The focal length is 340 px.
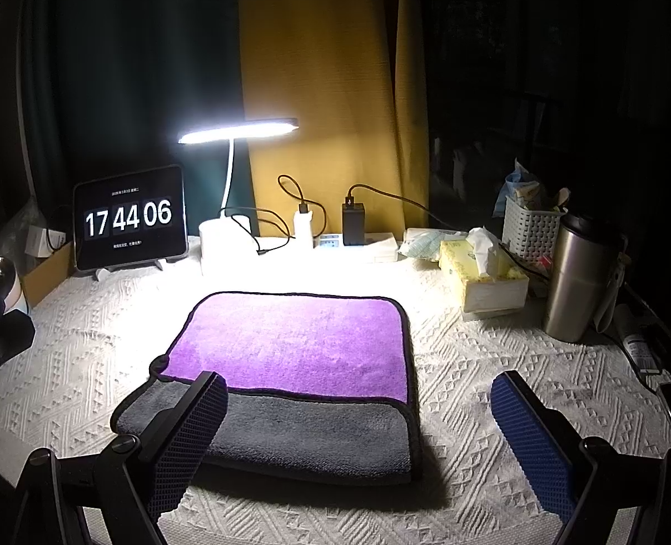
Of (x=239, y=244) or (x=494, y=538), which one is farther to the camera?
(x=239, y=244)

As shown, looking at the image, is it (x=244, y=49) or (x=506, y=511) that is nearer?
(x=506, y=511)

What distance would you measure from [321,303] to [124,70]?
0.604m

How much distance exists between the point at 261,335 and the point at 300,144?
0.332m

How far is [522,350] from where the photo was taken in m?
0.375

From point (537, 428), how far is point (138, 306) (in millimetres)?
549

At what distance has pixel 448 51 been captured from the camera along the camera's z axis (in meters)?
0.492

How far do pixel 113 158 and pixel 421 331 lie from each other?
0.678 meters

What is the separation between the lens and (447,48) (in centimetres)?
48.8

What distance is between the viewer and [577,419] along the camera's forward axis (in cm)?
26.9

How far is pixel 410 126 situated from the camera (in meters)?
0.514

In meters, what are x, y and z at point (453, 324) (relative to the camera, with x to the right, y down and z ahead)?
(0.158, 0.069, 0.437)

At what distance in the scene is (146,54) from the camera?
496mm

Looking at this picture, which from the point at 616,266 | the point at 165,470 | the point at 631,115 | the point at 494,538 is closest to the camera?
the point at 165,470

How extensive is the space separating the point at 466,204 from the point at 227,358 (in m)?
0.511

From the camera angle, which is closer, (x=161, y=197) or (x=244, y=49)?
(x=244, y=49)

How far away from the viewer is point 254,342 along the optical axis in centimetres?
41.4

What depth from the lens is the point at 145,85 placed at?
53.0 centimetres

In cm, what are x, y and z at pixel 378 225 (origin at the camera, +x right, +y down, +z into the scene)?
(8.1, -8.9, 64.3)

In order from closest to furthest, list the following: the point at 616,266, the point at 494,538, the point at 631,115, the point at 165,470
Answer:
1. the point at 165,470
2. the point at 494,538
3. the point at 616,266
4. the point at 631,115

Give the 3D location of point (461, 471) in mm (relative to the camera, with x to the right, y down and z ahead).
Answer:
(108, 176, 249)

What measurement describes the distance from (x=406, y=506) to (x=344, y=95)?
54.5 cm

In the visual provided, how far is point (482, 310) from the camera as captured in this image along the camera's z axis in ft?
1.377
